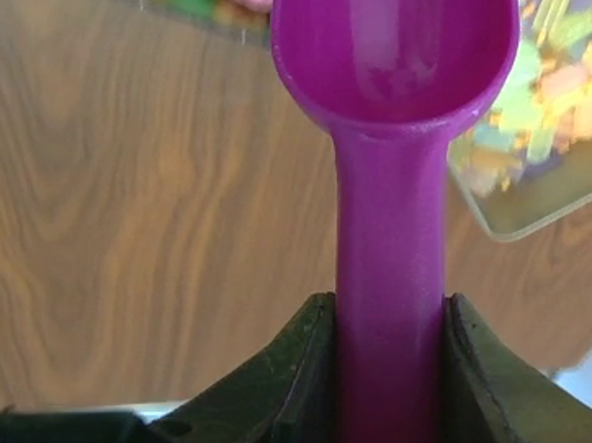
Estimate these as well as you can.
Roughly how far is the surface at (249,7) from the surface at (517,317) in the actual scene, in inches? Round it.
Answer:
Approximately 16 inches.
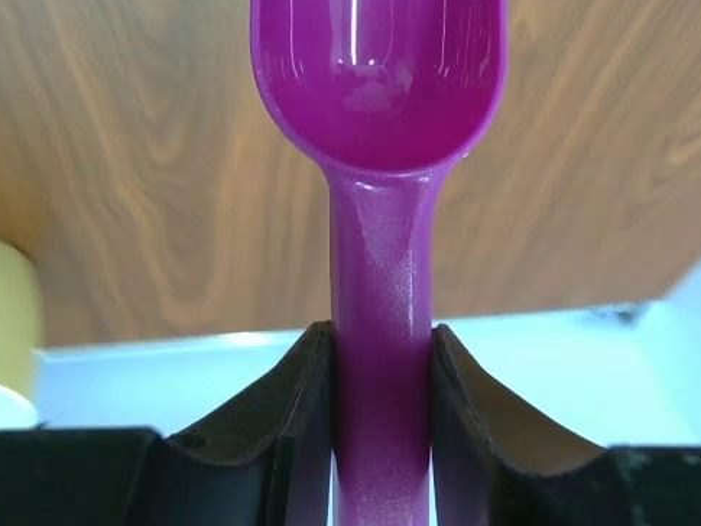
Roughly how far is the surface at (168,41) from the surface at (450,15) in the actual scene, in inches? Round it.
Answer:
Approximately 8 inches.
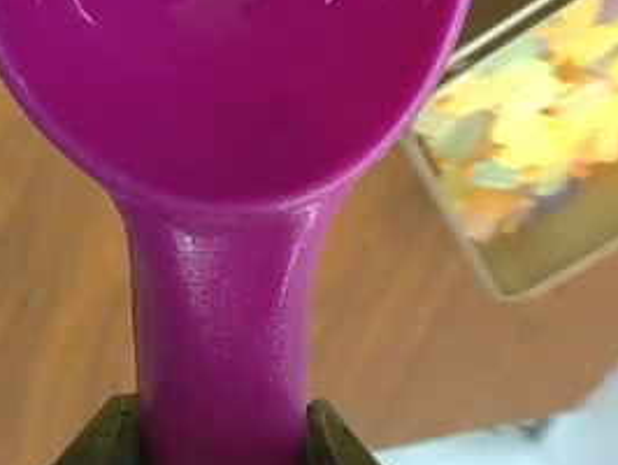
Roughly how far is the surface at (59,442) from the surface at (117,305) in the actual scene, in inches? Round it.
Answer:
Approximately 5 inches.
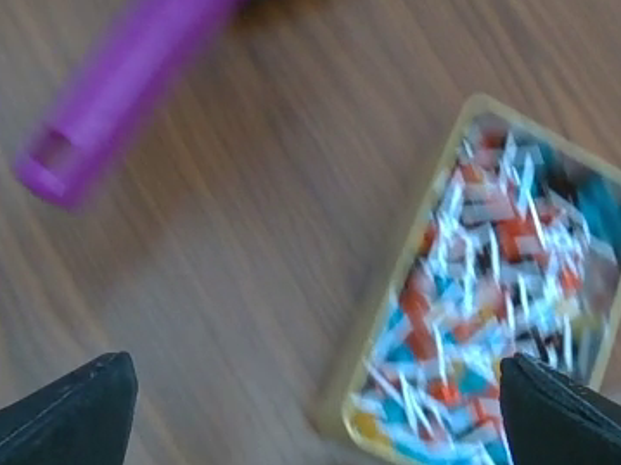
Roughly how far is the surface at (146,229) from the surface at (469,261) in the actual scene, in inches? Round it.
Answer:
Approximately 7 inches.
